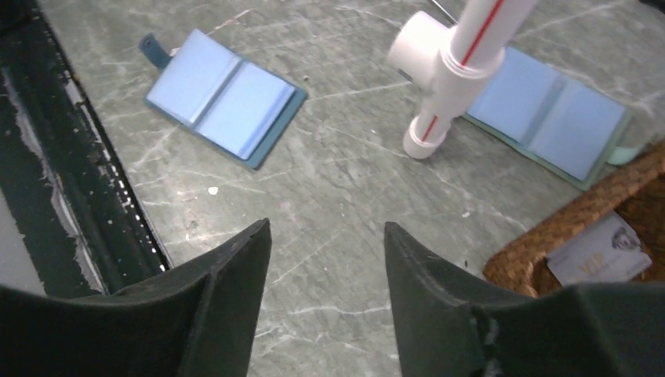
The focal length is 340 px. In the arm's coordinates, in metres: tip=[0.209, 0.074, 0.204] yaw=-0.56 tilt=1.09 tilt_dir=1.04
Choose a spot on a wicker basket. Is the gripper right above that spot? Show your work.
Wicker basket: pixel (629, 192)
Spot straight below the gripper: (343, 249)
Offset right in the image ≈ 0.229 m
Offset up in the image ≈ 0.040 m
Image right, in the arm's axes = (cos(yaw), sin(yaw)) = (cos(-0.56), sin(-0.56)) = (0.847, -0.531)
Image up, in the arm's axes = (-sin(yaw), cos(yaw)) = (0.531, 0.847)
Move = offset right * image right + offset up * image up = 0.229 * (0.847, -0.531) + 0.040 * (0.531, 0.847) = (0.215, -0.088) m
New position = tip + move = (0.209, 0.074) + (0.215, -0.088) = (0.424, -0.014) m
Length of the move = sqrt(0.215^2 + (-0.088)^2) = 0.232 m
Lined up (within 0.02 m)? 0.232 >= 0.02, so no
